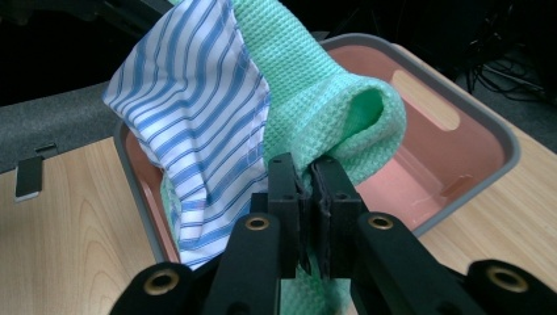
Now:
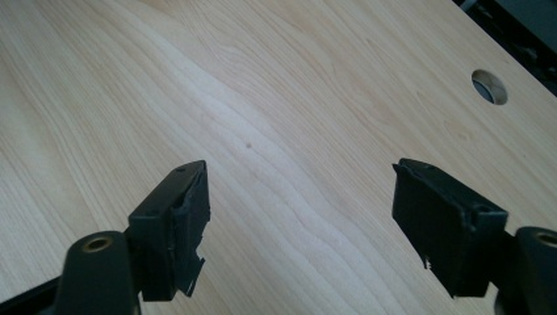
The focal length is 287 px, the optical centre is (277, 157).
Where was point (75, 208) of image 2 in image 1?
out of view
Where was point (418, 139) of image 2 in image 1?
out of view
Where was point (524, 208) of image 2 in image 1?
out of view
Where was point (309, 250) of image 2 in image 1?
out of view
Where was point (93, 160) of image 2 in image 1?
out of view
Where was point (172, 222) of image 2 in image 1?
on the gripper
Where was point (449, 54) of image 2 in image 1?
out of view
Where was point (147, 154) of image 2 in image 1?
out of view
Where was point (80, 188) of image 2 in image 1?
out of view
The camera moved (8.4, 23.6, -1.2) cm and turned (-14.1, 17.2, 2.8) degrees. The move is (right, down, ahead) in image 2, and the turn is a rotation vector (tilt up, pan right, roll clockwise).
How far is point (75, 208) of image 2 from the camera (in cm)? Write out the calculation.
In image 1: out of view, so can't triangulate
Depth by eye ≈ 16.4 cm
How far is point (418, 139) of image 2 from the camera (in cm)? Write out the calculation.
In image 1: out of view, so can't triangulate
Depth by eye ≈ 26.0 cm
